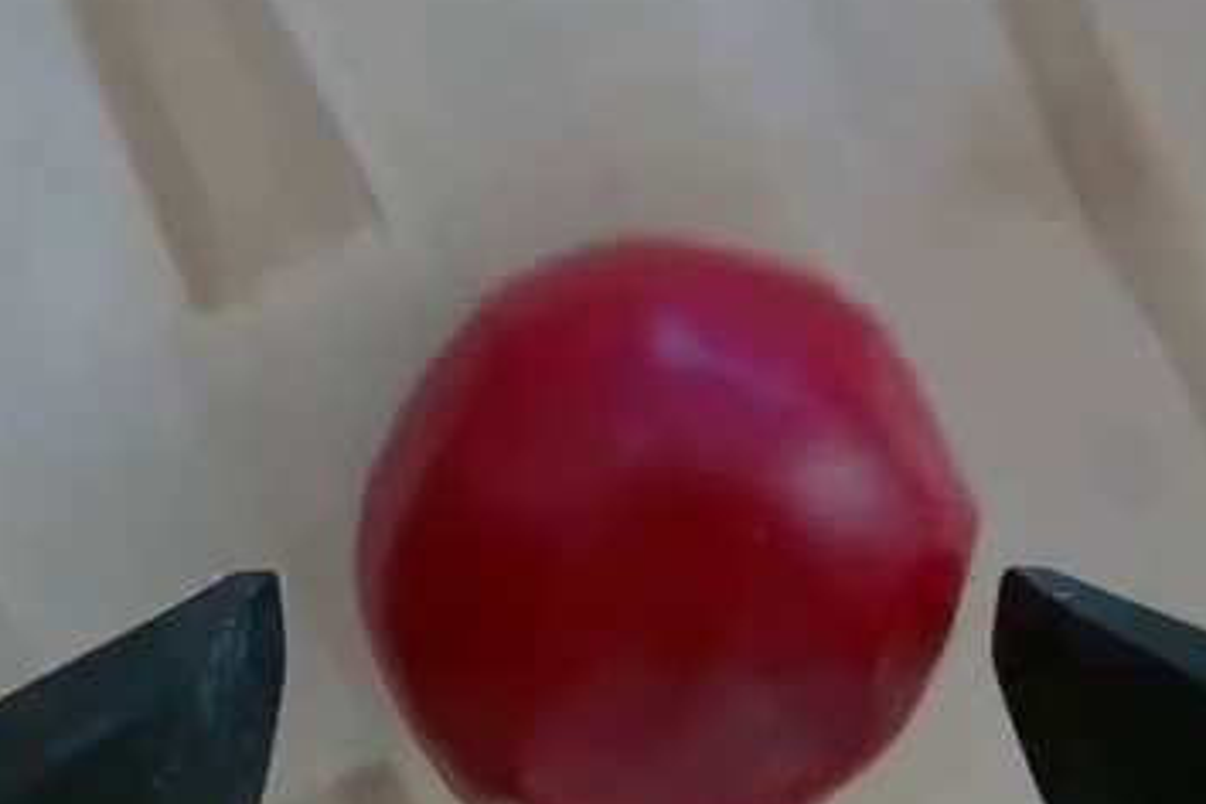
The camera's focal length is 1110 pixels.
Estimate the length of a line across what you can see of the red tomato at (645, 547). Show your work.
Physical size ≈ 5.8 cm
Edges: (378, 459), (940, 646)
Size in pixels = √((940 − 378)² + (646 − 459)²) = 592 px
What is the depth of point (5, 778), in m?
0.064
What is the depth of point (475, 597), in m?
0.100
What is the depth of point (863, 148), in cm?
14.2
